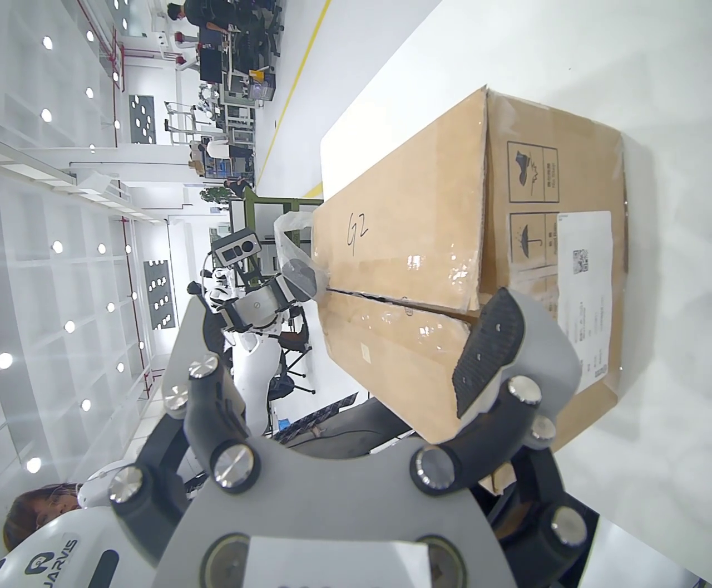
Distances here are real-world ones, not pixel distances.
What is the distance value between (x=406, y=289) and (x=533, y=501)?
0.155 meters

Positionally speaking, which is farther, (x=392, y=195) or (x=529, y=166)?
(x=392, y=195)

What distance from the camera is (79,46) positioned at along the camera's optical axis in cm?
408.8

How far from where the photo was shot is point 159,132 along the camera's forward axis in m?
5.400

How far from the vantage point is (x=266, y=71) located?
360.2cm

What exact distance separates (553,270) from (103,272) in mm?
7210

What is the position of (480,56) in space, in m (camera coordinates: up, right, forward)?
(0.276, 0.162, 0.295)

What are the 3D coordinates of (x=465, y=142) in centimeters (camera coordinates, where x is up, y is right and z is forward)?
(8.2, 6.8, 14.6)

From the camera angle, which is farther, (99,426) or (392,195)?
(99,426)

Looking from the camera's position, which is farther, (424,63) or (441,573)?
(424,63)

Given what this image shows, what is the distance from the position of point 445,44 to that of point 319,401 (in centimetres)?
331.4

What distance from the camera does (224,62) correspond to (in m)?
3.644

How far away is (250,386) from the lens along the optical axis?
477 millimetres

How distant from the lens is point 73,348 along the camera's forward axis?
4.249m

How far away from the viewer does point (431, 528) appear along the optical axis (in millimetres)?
47

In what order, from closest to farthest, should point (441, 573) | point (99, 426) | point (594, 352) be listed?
1. point (441, 573)
2. point (594, 352)
3. point (99, 426)

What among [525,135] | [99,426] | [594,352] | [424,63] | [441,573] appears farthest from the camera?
[99,426]

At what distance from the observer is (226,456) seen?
0.188ft

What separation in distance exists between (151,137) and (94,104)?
3.478 ft

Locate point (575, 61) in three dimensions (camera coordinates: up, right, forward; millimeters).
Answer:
(201, 206, 207)

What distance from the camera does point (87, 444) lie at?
13.474 ft

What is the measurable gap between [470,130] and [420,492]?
168mm

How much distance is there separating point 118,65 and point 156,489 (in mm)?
8182
